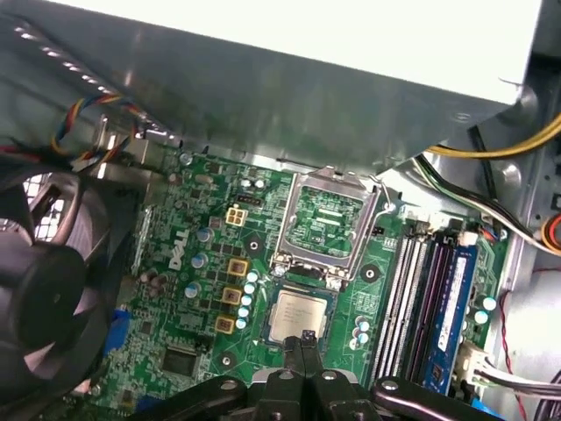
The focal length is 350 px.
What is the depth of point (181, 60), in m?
0.100
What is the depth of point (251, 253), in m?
0.219
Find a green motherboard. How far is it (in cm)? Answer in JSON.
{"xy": [209, 309], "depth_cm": 22.0}
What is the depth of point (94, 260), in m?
0.163
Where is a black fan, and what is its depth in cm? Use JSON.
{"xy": [57, 297], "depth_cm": 12.5}
